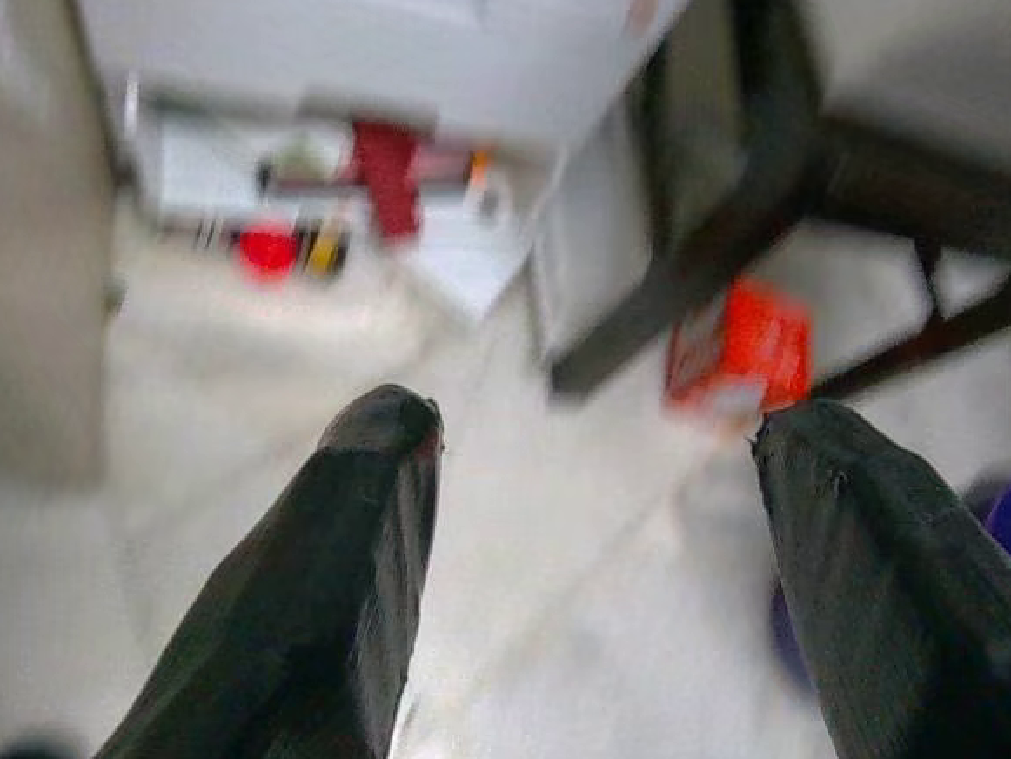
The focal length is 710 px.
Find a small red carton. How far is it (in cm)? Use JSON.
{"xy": [738, 361], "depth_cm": 76.0}
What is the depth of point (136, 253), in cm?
65.9
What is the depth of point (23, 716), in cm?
53.3
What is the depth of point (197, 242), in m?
0.683
